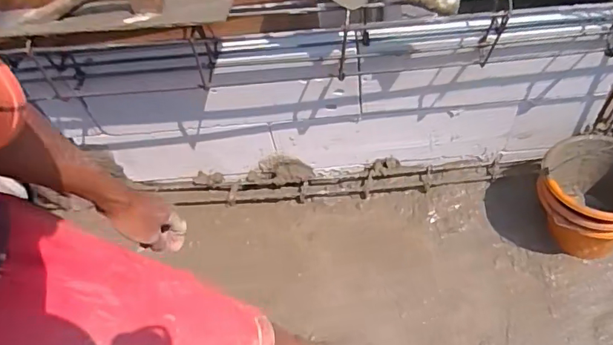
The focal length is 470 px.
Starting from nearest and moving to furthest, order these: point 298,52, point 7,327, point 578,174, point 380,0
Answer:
point 7,327, point 380,0, point 298,52, point 578,174

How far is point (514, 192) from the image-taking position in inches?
45.75

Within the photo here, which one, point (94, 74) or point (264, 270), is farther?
point (264, 270)

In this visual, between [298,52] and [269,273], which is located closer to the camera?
[298,52]

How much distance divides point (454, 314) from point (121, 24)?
88.8cm

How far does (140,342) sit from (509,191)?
0.955 meters

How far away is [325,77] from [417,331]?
0.593 metres

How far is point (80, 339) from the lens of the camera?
48.2cm

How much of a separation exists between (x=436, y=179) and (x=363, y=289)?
0.352m

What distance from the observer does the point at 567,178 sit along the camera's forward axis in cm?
111.4

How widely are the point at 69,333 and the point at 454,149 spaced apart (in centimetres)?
98.6

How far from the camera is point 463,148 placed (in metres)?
1.209

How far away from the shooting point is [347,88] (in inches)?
40.74

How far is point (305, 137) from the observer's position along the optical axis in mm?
1176

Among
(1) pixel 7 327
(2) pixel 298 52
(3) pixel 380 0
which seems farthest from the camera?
(2) pixel 298 52

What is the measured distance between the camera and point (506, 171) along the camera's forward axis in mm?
1217

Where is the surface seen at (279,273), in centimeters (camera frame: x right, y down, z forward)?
(-6.4, 24.9, 118.7)

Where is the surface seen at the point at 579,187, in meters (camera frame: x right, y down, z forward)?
(0.686, 0.039, 1.122)

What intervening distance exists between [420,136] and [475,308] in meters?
0.432

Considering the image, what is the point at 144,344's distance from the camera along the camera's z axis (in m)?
0.541

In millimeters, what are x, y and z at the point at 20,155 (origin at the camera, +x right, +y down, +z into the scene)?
(-258, -15, 461)

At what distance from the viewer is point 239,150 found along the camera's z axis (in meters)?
1.213
